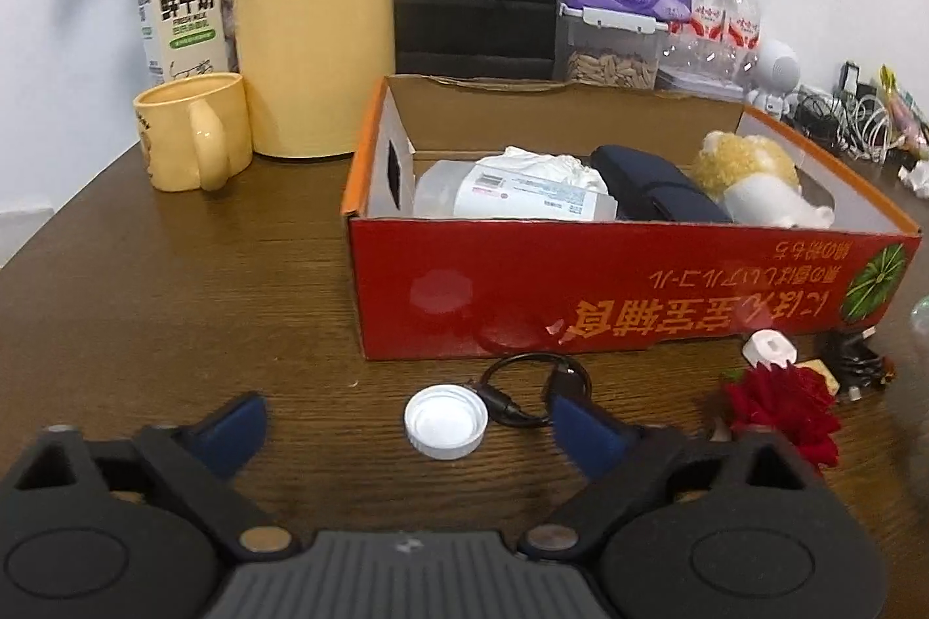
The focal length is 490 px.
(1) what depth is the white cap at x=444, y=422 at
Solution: 17.4cm
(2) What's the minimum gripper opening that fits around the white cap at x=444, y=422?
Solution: 3.1cm
